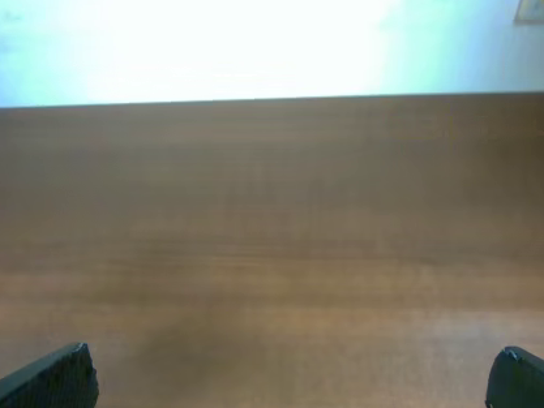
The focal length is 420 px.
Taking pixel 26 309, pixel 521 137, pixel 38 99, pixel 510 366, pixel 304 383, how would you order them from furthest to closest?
1. pixel 38 99
2. pixel 521 137
3. pixel 26 309
4. pixel 304 383
5. pixel 510 366

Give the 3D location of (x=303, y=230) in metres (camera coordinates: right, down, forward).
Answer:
(0.042, 0.035, 0.564)

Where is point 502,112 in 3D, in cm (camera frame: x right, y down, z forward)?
(41.4, -16.4, 73.8)

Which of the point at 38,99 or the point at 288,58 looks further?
the point at 38,99

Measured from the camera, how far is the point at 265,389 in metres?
0.410

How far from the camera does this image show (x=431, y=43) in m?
0.742

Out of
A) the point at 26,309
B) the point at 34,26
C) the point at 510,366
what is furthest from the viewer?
the point at 34,26

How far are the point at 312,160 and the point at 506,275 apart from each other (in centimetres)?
32.3

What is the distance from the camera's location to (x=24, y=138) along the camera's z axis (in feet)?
2.565

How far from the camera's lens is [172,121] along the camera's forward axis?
31.02 inches

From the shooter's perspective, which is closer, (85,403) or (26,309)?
(85,403)

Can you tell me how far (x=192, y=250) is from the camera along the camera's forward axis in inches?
21.72

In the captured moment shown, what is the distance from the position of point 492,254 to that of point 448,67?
1.348ft

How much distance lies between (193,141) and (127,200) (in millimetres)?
163

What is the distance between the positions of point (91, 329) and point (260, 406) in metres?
0.211

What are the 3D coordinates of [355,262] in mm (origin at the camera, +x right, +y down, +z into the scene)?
(103, 72, 516)

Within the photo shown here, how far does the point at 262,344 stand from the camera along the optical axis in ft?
1.462

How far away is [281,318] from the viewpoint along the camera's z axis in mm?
467

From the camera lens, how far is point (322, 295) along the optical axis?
486 millimetres

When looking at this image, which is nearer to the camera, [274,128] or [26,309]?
[26,309]

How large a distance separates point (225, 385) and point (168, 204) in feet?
0.957

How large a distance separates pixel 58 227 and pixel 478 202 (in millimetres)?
588

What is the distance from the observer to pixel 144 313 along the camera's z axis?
48.6 centimetres
